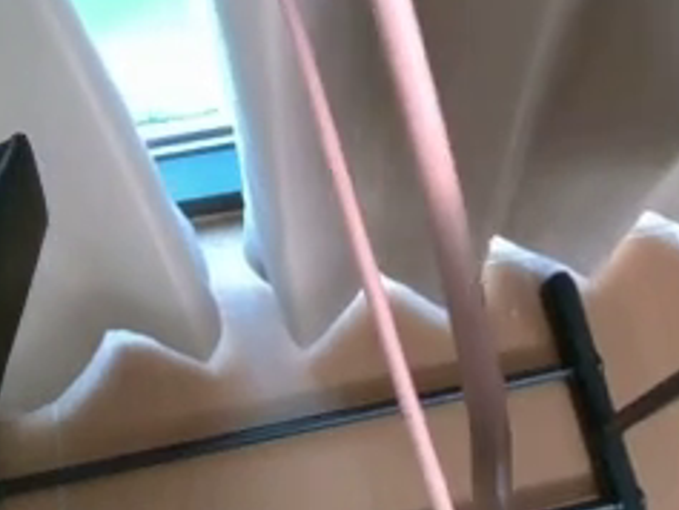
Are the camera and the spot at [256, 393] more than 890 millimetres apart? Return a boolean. True
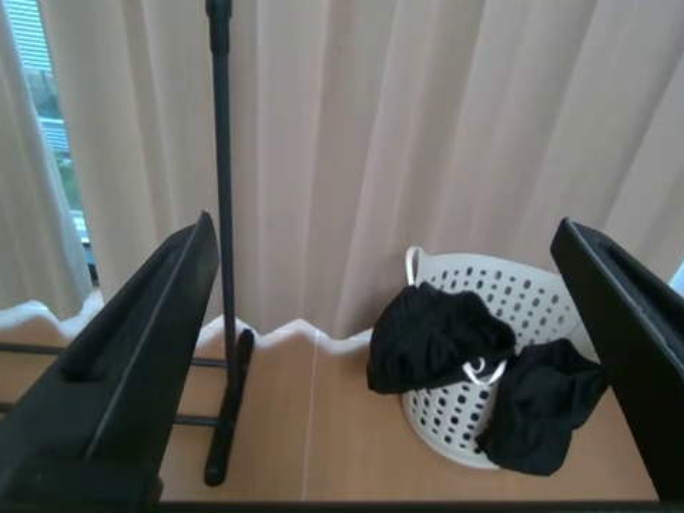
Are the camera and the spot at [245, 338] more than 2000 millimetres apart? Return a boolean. False
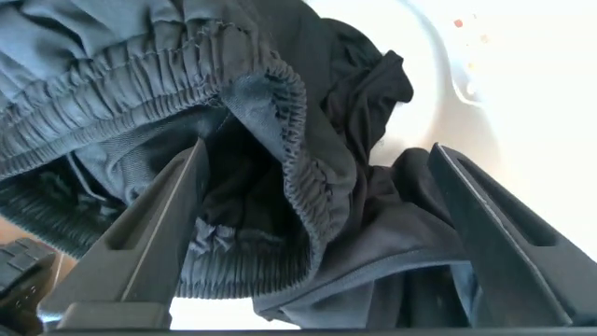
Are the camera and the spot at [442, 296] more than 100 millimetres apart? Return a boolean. True
